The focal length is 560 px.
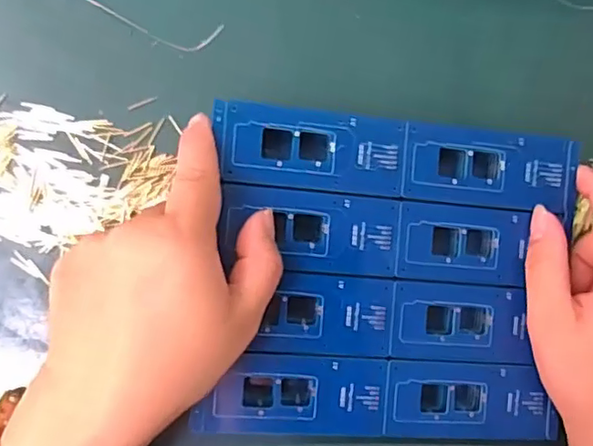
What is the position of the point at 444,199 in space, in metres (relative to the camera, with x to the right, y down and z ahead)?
(0.077, -0.011, 0.280)

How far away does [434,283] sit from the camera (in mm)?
277

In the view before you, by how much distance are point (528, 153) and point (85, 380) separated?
0.233 meters

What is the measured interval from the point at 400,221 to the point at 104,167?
0.497ft

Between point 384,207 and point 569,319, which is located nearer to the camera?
point 569,319

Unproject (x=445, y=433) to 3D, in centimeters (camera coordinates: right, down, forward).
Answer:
(7.8, 10.9, 27.1)

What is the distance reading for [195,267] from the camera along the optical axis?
234 millimetres

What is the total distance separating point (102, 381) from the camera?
22.8 cm

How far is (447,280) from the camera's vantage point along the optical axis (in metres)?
0.277

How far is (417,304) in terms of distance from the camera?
0.903 feet

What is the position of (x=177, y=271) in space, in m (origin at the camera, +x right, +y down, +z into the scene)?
(-0.046, 0.021, 0.231)

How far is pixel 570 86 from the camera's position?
12.05 inches

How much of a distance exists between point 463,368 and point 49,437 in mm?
190

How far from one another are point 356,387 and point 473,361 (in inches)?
2.49

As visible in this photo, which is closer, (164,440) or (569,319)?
(569,319)

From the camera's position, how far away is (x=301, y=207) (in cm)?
27.8

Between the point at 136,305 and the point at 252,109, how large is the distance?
0.110 m

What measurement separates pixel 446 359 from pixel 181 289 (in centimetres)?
13.8

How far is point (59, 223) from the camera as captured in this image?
0.985 feet

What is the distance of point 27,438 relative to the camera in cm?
23.7
